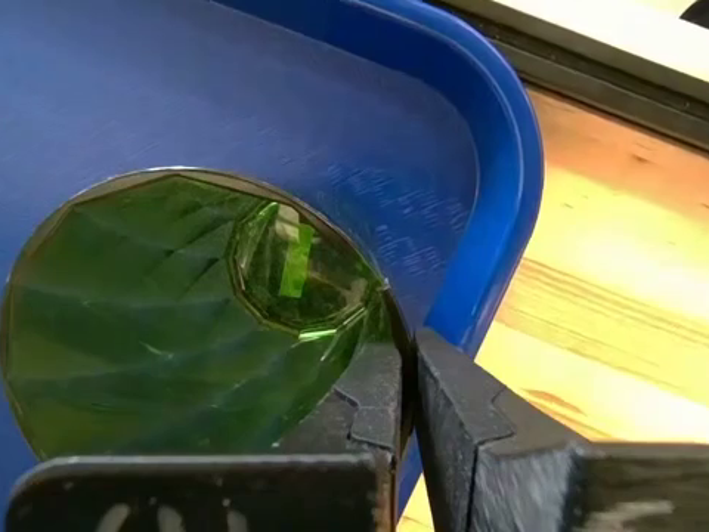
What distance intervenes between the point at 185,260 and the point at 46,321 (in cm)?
3.4

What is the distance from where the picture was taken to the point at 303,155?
0.691 feet

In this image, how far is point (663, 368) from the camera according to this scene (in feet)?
0.692

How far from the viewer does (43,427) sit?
4.35 inches

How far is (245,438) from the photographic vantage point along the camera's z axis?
0.414 feet

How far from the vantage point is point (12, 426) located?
252mm

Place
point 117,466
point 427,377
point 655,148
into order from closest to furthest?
point 117,466
point 427,377
point 655,148

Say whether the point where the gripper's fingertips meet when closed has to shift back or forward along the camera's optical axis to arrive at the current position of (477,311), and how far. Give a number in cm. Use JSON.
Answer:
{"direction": "forward", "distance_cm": 8.2}

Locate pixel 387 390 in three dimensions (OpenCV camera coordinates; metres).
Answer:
(0.005, 0.019, 0.074)

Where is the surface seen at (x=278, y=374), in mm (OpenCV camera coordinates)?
(-21, 30, 131)

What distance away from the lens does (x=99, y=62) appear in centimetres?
21.3

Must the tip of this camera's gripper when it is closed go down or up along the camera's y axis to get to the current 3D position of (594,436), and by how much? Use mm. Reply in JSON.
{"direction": "down", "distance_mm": 60}

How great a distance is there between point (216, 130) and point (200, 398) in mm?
129

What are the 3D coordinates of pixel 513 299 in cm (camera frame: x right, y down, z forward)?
(7.1, 1.5, 21.2)

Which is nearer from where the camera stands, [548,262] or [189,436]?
[189,436]

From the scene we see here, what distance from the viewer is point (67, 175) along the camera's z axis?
224mm

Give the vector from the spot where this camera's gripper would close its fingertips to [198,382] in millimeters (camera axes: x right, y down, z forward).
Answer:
(-54, 12, 20)

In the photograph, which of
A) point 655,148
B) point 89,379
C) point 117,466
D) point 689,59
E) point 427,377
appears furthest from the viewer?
point 655,148

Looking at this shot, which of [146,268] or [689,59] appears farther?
[689,59]

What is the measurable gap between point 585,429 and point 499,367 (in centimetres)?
5.0

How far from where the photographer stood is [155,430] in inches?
4.83

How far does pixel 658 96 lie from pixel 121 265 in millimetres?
193

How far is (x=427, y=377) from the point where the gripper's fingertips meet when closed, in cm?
2.7

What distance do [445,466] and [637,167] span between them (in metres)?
0.177

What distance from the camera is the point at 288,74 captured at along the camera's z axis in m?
0.205

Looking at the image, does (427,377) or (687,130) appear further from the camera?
(687,130)

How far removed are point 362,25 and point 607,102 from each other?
10.0cm
